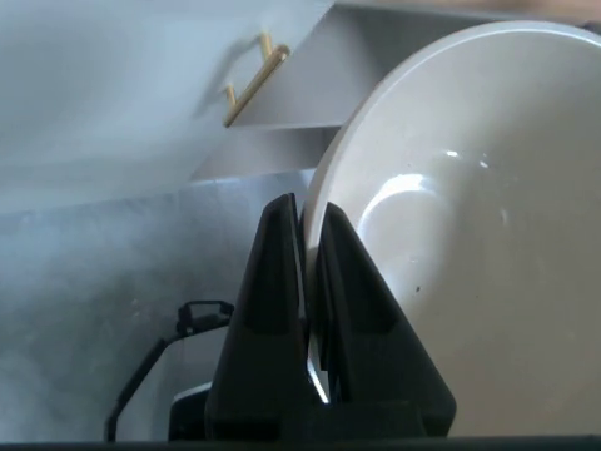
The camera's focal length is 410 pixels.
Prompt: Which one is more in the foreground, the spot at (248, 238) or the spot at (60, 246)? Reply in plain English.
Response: It's the spot at (60, 246).

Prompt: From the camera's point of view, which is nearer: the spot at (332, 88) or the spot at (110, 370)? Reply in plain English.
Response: The spot at (332, 88) is nearer.

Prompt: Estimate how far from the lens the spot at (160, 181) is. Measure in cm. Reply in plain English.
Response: 73.8 cm from the camera.

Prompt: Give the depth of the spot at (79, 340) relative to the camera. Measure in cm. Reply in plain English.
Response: Depth: 82.5 cm.

